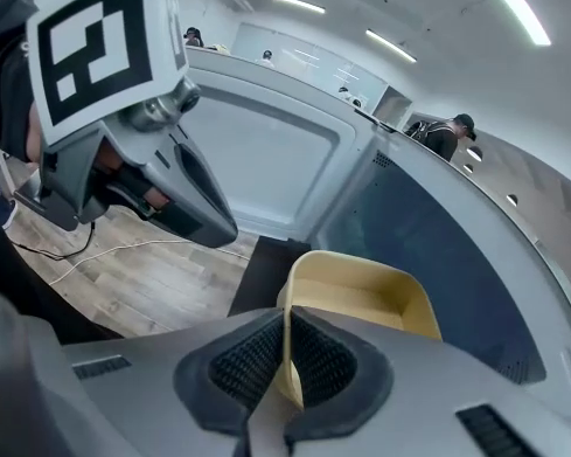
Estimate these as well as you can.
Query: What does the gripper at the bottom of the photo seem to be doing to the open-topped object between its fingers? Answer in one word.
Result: Grasping
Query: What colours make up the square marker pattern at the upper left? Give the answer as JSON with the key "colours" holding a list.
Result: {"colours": ["black", "white"]}
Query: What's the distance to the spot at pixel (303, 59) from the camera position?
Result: 331.1 cm
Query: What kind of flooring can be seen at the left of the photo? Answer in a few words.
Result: Light wood-look planks
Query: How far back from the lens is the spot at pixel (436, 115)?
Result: 271.8 cm
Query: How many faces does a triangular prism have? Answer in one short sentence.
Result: A triangular prism has five faces.
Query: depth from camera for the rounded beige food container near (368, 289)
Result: 16.5 cm
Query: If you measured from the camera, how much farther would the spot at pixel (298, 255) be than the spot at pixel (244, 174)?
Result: 8.9 cm
